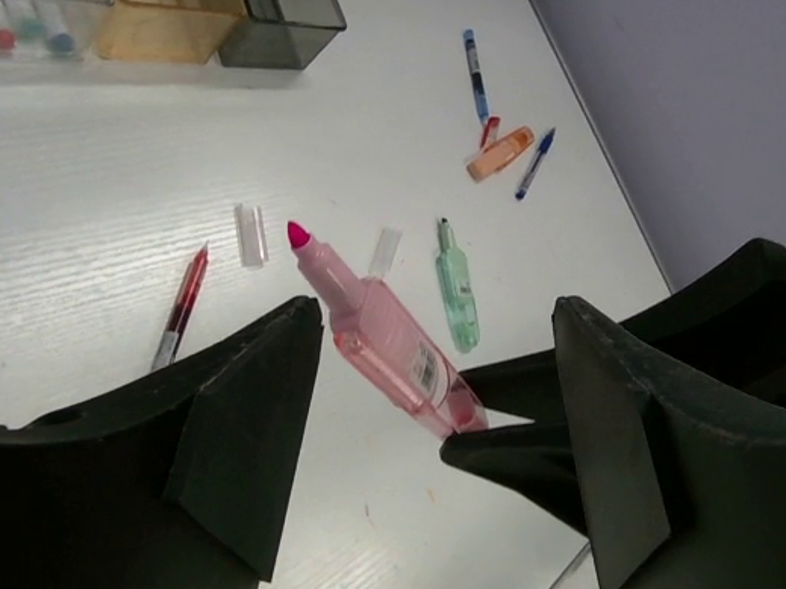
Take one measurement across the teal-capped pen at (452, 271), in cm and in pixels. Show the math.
Physical size ≈ 11.8 cm
Endpoints: (442, 218), (469, 350)
Apparent size = √((469 − 442)² + (350 − 218)²) = 135 px
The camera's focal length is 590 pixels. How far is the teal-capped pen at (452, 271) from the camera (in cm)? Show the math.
Depth = focal length × physical size ÷ apparent size = 590 × 11.8 ÷ 135 = 51.6 cm
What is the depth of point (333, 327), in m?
0.169
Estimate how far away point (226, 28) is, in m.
0.397
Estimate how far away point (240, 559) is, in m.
0.097
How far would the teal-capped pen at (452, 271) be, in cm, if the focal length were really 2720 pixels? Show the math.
Depth = focal length × physical size ÷ apparent size = 2720 × 11.8 ÷ 135 = 237.7 cm
